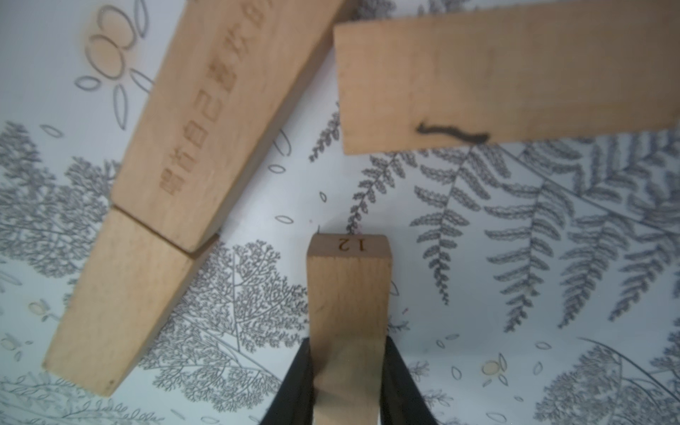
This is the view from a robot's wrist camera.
required vertical gripper shift to the slanted bar at pixel (213,113), wrist frame (centimeters; positive means down) = -8.3
required vertical gripper shift to the held bar at pixel (348,294), wrist frame (centimeters; positive means down) = -3.6
the held bar at pixel (348,294) lateral displacement from the gripper axis (centimeters; use signs: + is right) = 0.1
left/right shift for the slanted bar at pixel (213,113) (centimeters; count right as positive) = -3.1
